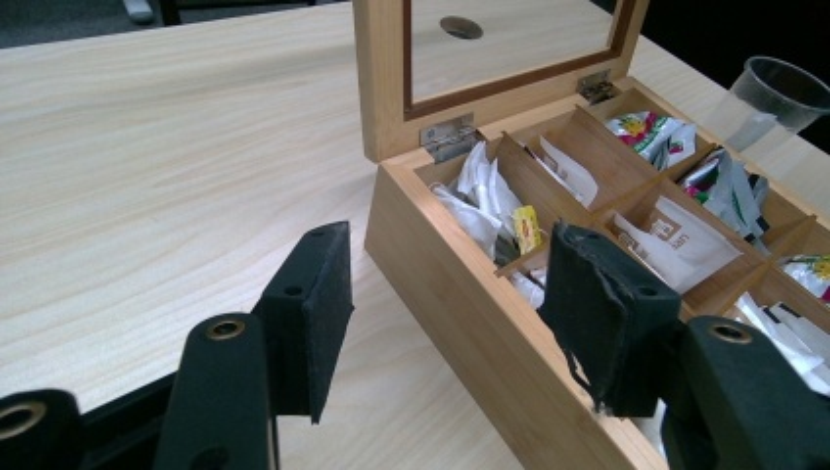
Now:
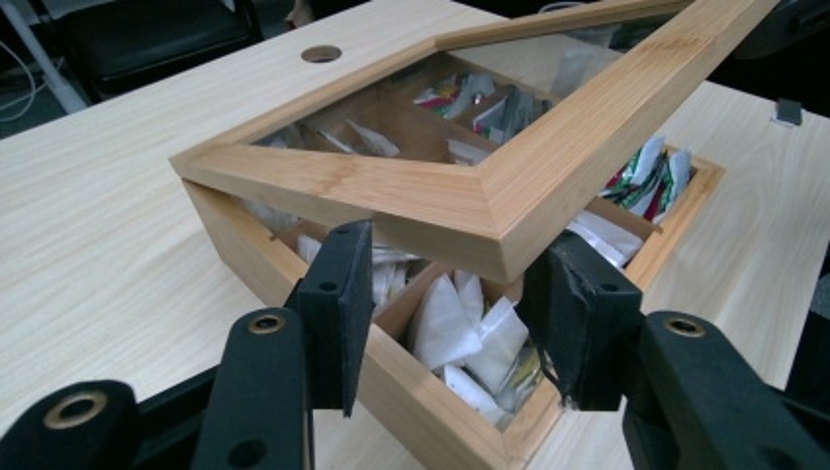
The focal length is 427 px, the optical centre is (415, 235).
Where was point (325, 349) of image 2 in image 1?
on the gripper
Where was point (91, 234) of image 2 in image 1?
[220, 177]
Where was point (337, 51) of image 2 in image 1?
[478, 29]
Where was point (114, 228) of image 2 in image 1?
[246, 177]
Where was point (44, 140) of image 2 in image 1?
[165, 46]
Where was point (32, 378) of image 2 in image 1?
[163, 340]
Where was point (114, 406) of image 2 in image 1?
on the gripper
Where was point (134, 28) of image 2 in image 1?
out of view
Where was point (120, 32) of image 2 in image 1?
out of view
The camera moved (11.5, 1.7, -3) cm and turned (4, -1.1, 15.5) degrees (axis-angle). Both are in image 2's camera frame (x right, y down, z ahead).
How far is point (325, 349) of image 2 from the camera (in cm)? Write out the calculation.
In image 1: it moves with the camera, so can't triangulate
Depth by eye ≈ 7.3 cm
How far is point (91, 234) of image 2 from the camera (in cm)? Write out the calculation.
In image 1: (220, 177)
Lens distortion: small
Corrected for the turn = (220, 177) rotated by (-4, 1.1, -15.5) degrees = (226, 259)
Shift in x = 226 − 91 = 135 px
Pixels from centre = 226 − 415 = -189 px
Depth = (focal length × move right − pixels from centre × move ahead) ÷ shift = (427 × 11.5 − (-189) × (-3)) ÷ 135 = (4910.5 − 567) ÷ 135 = 4343.5 ÷ 135 = 32.2 cm
